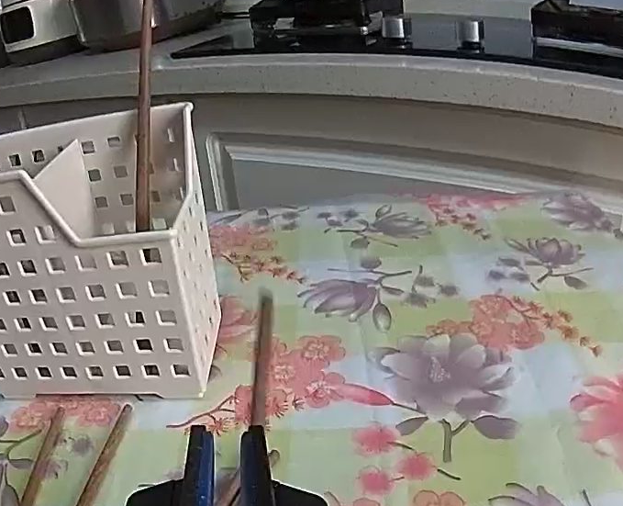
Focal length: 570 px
### How far is the table at pixel (543,399) from where the picture was taken (inches)?
11.4

### Quick sanity check: the surface at (35,143) more than 27 inches out from the camera?
No.

### From the surface at (557,281), how far is the table at pixel (543,399) (inches)?
5.1

### From where this photo was taken, how far away is the surface at (554,459) (inches)?
10.0

### Tell me the distance from the camera to the surface at (117,331). (Unit: inches)
11.1

### From where the camera sits, does the surface at (557,281) lie nearer than the surface at (208,411)?
No.

### Is the surface at (345,97) or the surface at (5,340) the nearer one?
surface at (5,340)

